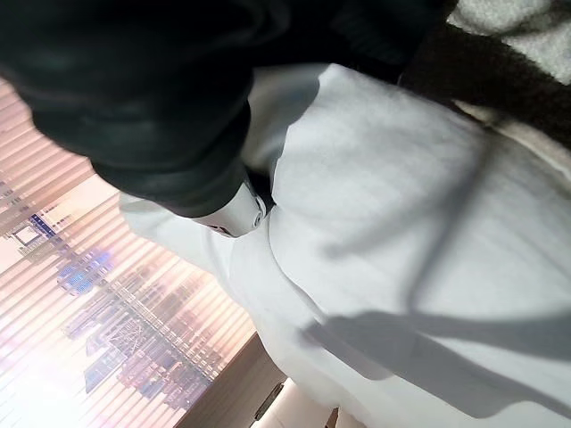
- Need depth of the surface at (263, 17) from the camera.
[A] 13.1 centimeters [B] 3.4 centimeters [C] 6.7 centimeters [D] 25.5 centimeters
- C
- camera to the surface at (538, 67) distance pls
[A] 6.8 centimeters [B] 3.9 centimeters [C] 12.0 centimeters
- A
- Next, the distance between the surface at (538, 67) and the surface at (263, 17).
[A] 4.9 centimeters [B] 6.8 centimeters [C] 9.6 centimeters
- B
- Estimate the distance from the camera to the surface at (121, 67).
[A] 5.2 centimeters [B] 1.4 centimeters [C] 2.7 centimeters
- A
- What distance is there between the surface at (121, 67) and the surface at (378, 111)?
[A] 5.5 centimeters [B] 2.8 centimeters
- A
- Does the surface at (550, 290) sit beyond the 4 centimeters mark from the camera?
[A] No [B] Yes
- B
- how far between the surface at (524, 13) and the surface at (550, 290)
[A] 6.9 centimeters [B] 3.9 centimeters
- A
